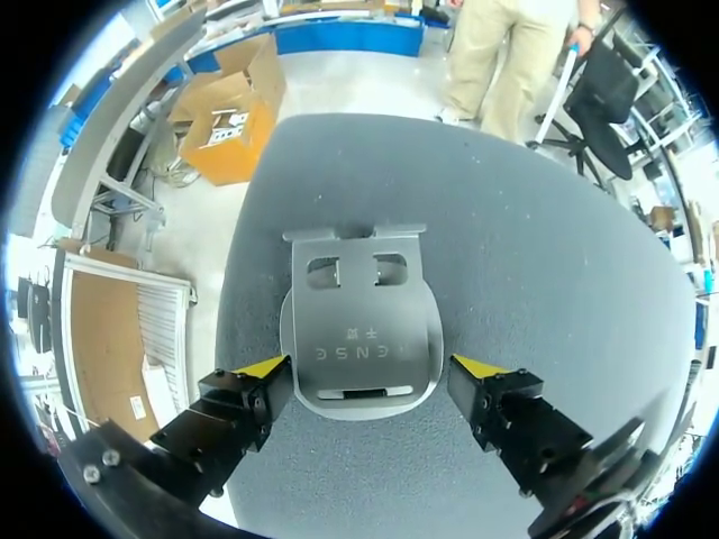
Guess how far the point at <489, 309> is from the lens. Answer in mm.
124 millimetres
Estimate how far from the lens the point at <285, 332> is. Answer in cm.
11.7 centimetres
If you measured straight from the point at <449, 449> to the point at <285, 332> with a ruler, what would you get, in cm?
12.1 centimetres
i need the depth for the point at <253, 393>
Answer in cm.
6.7 centimetres
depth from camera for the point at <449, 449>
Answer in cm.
11.2 centimetres
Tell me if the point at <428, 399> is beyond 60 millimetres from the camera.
yes
